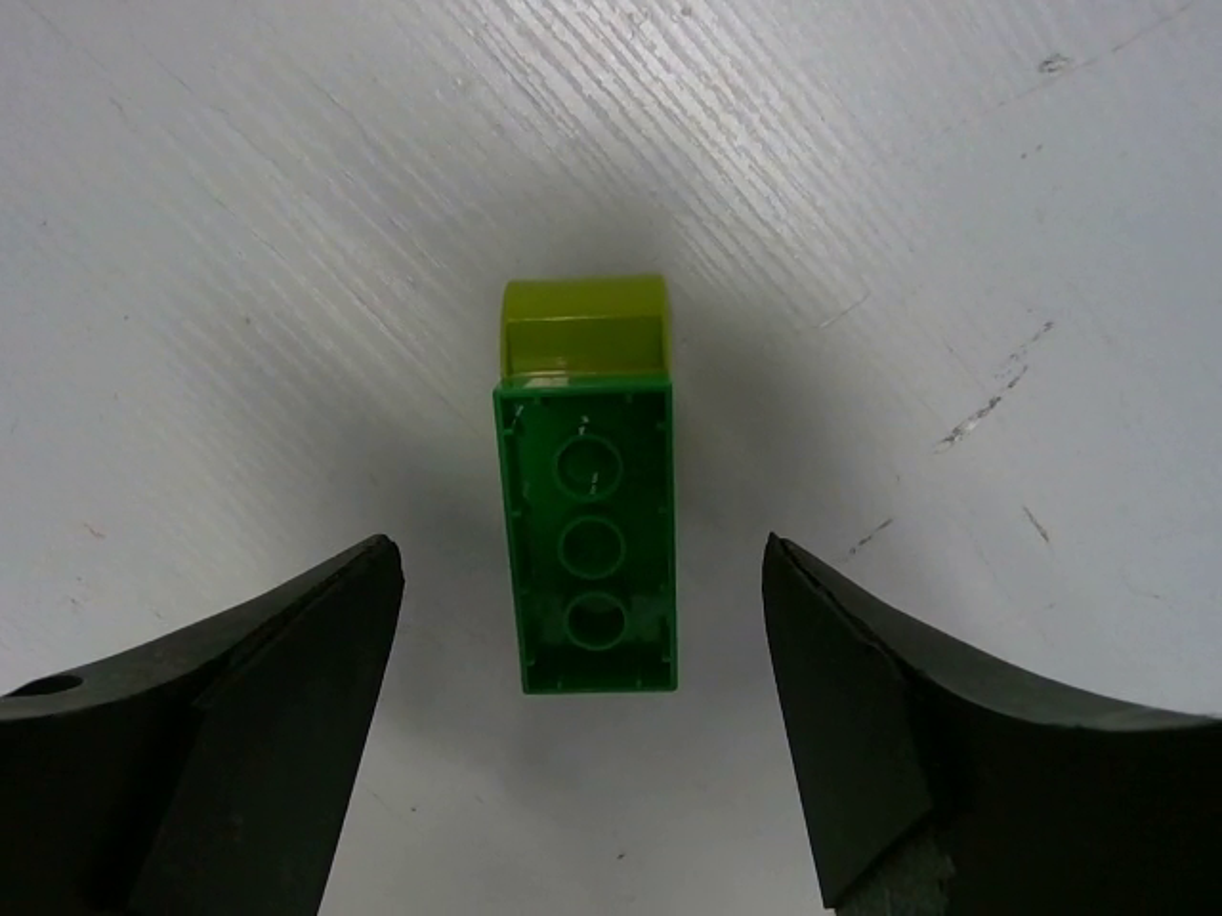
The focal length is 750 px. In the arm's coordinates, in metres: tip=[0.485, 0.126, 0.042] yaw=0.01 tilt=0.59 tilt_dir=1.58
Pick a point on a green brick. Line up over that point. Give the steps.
Green brick: at (583, 430)
Where the gripper would land: (580, 552)
Error right in the image ≈ 0.001 m
Error up in the image ≈ 0.027 m
Image right, in the arm's axes = (cos(yaw), sin(yaw)) = (cos(0.01), sin(0.01)) = (1.000, 0.010)
Image up, in the arm's axes = (-sin(yaw), cos(yaw)) = (-0.010, 1.000)
Move = error right * image right + error up * image up = 0.001 * (1.000, 0.010) + 0.027 * (-0.010, 1.000) = (0.001, 0.027) m
Goal = tip + move = (0.485, 0.126) + (0.001, 0.027) = (0.486, 0.153) m
Distance to move = sqrt(0.001^2 + 0.027^2) = 0.027 m
Lined up to begin with (within 0.02 m)? 0.027 >= 0.02, so no
